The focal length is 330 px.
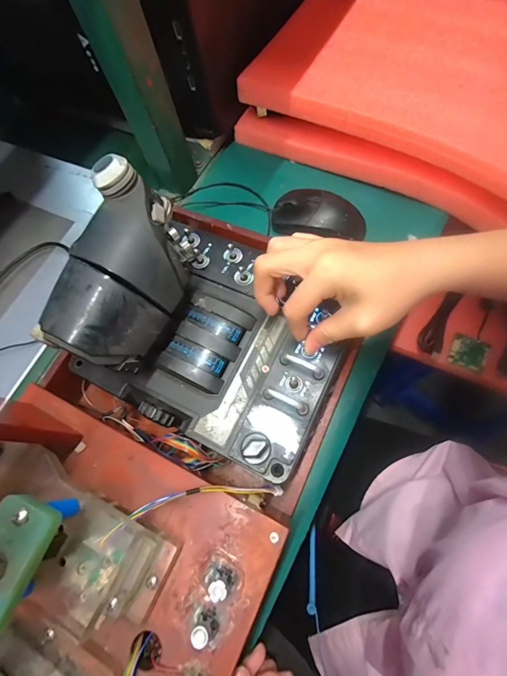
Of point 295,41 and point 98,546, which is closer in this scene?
point 98,546

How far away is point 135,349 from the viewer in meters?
0.263

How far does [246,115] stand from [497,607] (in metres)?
0.539

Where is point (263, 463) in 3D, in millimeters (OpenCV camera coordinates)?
(8, 98, 258)

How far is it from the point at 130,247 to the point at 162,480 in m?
0.180

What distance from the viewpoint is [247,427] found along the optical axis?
0.269 m

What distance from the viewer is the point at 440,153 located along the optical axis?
34.0 cm

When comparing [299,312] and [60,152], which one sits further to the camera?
[60,152]

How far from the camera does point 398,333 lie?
1.909ft

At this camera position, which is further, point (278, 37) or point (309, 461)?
point (278, 37)

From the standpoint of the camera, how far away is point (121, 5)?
0.272m

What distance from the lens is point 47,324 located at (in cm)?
24.3

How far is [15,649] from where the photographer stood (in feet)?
0.686

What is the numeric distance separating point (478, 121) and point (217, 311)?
33.4 cm

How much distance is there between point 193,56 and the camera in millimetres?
357

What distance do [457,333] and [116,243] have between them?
56.3cm

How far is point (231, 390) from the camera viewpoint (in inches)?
11.16

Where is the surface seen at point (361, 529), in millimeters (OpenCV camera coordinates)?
(139, 248, 427)

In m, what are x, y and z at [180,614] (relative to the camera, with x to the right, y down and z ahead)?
(-0.049, 0.185, 0.221)

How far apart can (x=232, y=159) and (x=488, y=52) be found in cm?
31.5

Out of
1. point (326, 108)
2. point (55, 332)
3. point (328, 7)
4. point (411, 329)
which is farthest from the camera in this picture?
point (411, 329)

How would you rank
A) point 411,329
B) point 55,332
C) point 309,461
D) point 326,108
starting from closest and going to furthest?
1. point 55,332
2. point 309,461
3. point 326,108
4. point 411,329

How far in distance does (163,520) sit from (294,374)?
5.87 inches
